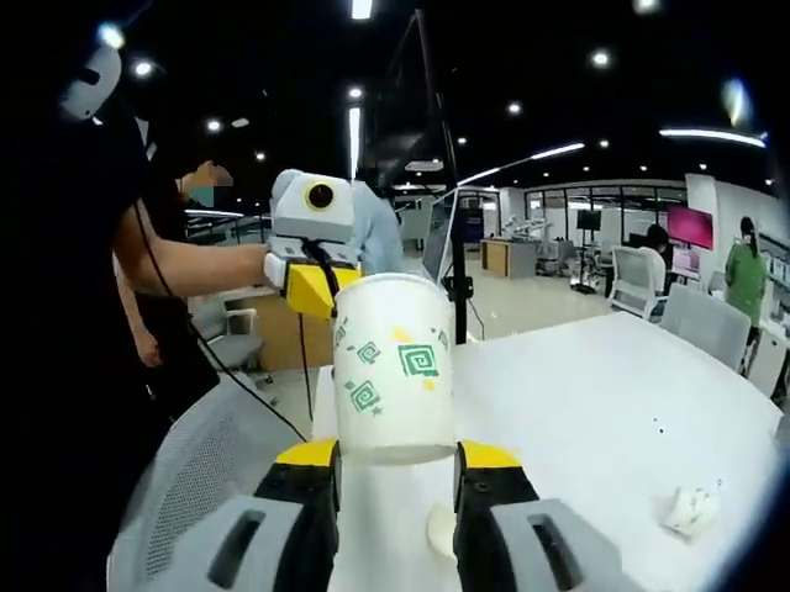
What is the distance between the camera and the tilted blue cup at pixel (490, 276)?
This photo doesn't show any tilted blue cup.

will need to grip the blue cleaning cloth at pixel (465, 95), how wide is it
I can't spot any blue cleaning cloth.

